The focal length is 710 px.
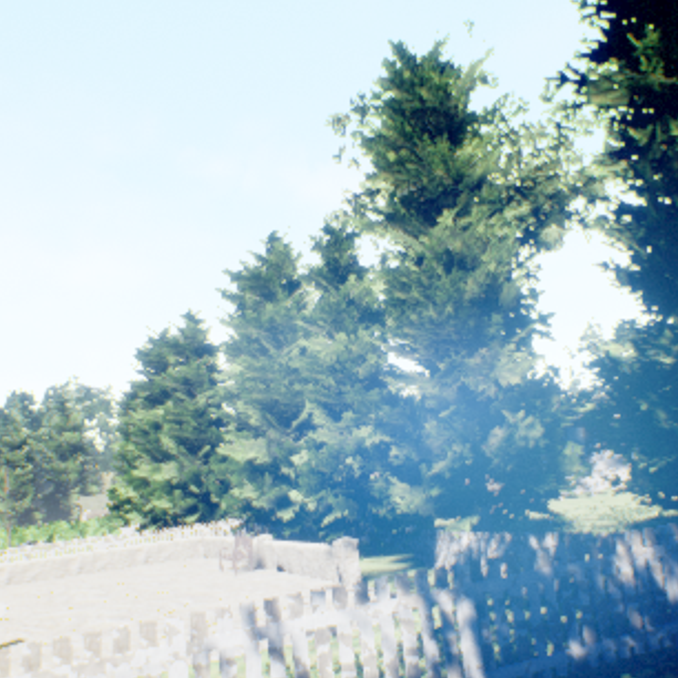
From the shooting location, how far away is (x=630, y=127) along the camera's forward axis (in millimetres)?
13112

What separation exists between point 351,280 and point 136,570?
13.8 meters

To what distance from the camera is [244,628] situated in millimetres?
5707

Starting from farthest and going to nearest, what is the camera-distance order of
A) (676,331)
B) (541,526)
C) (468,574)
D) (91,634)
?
(541,526) > (676,331) > (468,574) > (91,634)

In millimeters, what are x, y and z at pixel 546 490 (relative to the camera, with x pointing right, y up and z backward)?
(4926, -3632, -16584)

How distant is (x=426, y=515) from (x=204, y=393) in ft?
67.7

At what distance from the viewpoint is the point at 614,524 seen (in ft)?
74.7

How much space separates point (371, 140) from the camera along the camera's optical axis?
19045mm

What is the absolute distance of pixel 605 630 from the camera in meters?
7.08

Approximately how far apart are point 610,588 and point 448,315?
10.7 m

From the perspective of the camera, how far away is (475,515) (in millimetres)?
15845

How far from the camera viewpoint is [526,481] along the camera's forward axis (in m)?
16.0

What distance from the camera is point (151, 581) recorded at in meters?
21.8

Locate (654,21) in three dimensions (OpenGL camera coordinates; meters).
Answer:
(5.76, 5.75, -13.08)

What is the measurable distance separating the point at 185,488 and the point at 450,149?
2382 centimetres

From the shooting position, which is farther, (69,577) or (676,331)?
(69,577)

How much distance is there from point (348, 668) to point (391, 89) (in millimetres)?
15172

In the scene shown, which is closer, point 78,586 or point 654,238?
point 654,238

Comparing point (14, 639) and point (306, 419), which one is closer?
point (14, 639)

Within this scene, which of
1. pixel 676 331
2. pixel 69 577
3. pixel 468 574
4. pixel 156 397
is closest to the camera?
pixel 468 574

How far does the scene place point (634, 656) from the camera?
306 inches

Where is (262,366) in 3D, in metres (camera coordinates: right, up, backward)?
(-2.78, -1.08, -26.07)

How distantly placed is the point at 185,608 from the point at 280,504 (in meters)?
10.2
